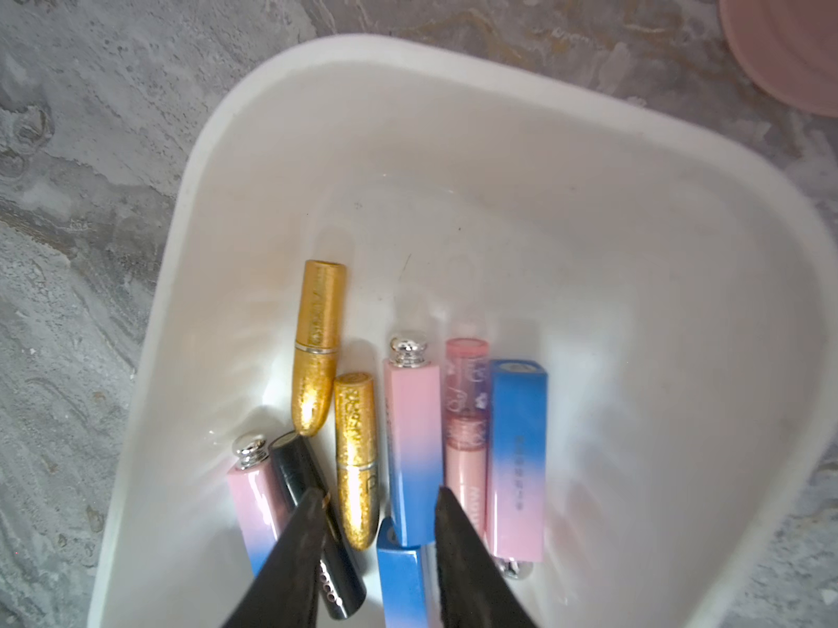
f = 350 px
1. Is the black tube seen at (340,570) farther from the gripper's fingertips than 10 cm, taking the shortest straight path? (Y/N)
N
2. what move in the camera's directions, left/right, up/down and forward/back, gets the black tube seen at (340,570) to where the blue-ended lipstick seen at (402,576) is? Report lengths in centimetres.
right 2.6 cm, down 0.1 cm, back 0.1 cm
